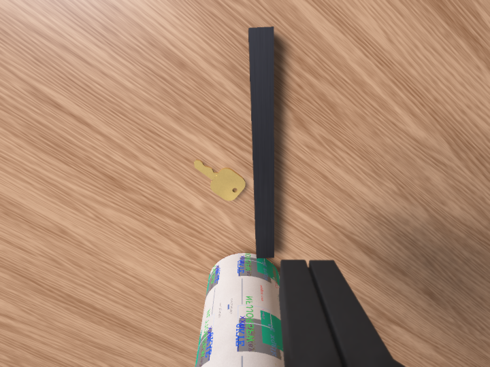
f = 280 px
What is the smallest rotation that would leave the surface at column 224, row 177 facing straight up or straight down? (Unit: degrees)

0 degrees

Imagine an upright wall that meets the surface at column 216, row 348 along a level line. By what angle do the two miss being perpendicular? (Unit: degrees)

90 degrees

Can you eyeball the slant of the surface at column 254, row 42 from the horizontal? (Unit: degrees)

0 degrees

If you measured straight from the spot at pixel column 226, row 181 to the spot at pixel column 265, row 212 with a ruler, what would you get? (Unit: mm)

39 mm

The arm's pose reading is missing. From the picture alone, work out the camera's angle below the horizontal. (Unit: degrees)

66 degrees

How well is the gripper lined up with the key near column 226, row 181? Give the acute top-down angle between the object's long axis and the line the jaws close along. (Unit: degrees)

39 degrees

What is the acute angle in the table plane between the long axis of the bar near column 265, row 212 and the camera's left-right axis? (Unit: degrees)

87 degrees

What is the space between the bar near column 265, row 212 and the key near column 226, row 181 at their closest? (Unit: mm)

6 mm

